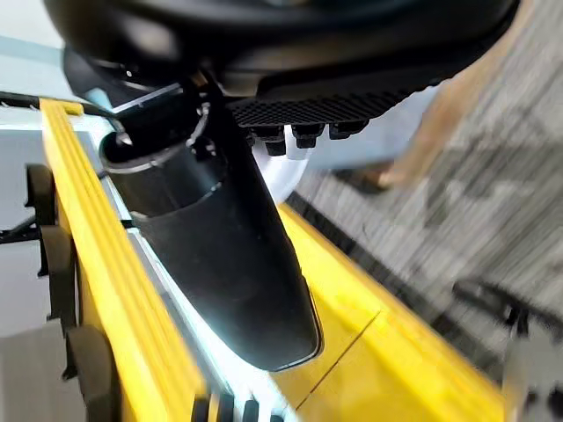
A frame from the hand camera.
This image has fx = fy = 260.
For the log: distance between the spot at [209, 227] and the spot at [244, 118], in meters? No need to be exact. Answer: 0.03 metres
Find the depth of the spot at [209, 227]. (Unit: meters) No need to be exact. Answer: 0.07 metres
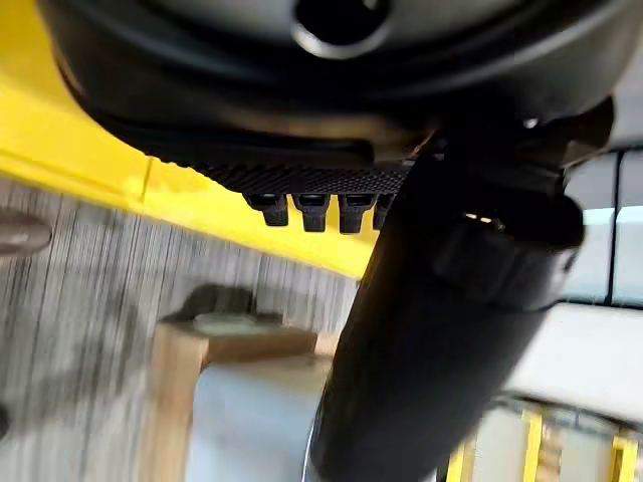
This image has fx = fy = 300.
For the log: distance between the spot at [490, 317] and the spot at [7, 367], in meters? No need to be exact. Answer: 0.69 metres
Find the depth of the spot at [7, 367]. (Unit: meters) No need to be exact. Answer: 0.46 metres
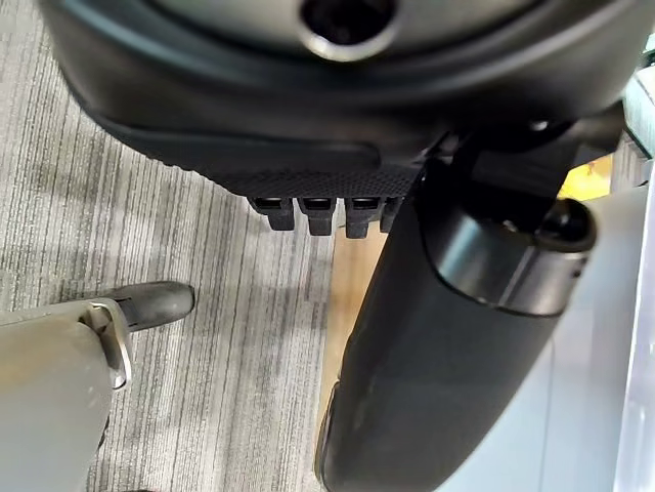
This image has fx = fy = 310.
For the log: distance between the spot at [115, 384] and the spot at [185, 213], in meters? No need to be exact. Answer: 0.33 metres
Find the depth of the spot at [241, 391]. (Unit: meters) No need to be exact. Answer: 0.56 metres
